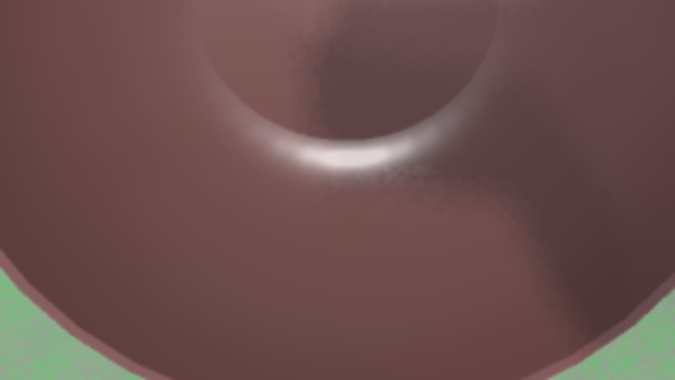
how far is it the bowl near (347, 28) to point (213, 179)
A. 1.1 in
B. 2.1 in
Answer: B. 2.1 in
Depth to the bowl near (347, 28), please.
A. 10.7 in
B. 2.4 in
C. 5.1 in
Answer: A. 10.7 in
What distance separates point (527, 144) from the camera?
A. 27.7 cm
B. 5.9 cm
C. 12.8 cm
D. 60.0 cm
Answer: A. 27.7 cm
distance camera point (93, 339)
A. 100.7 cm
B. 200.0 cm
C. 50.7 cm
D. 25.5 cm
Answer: D. 25.5 cm
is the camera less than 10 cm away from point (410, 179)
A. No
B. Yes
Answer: A. No
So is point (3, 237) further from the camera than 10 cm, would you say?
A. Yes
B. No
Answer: A. Yes
